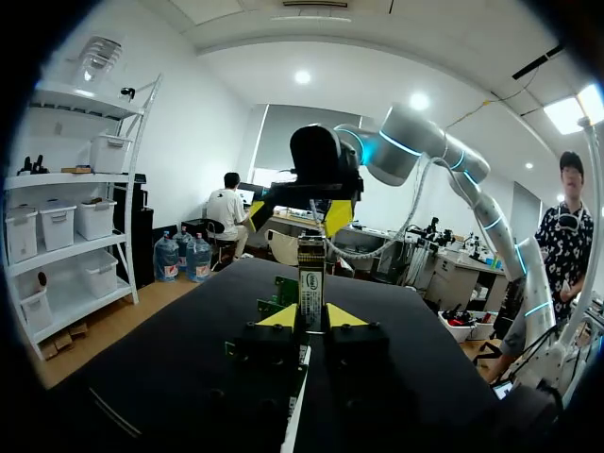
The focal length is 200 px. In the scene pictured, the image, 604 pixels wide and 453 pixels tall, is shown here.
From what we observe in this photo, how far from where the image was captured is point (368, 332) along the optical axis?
0.080 metres

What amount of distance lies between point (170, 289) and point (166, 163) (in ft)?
4.427

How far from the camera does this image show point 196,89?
5.458 ft

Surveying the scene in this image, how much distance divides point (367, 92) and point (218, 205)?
234.0 cm

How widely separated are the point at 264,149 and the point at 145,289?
2757mm

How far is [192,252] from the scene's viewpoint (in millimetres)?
1678

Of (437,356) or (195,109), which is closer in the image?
(437,356)

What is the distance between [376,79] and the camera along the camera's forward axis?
5.517 feet

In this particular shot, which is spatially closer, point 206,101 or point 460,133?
point 206,101

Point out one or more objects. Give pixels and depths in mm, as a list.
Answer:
- slim metal module [310,281]: 112 mm

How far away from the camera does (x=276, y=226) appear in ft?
10.046

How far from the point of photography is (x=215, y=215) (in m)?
2.140

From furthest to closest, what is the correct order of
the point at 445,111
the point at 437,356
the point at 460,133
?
the point at 460,133 → the point at 445,111 → the point at 437,356

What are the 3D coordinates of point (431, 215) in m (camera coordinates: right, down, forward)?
(1.927, -0.243, 2.755)

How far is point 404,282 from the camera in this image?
2.461 meters

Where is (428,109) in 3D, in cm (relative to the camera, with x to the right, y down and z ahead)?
(154.4, -158.7, 190.9)

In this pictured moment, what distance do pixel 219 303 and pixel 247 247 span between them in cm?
290.3

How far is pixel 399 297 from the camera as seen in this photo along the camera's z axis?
0.614 meters
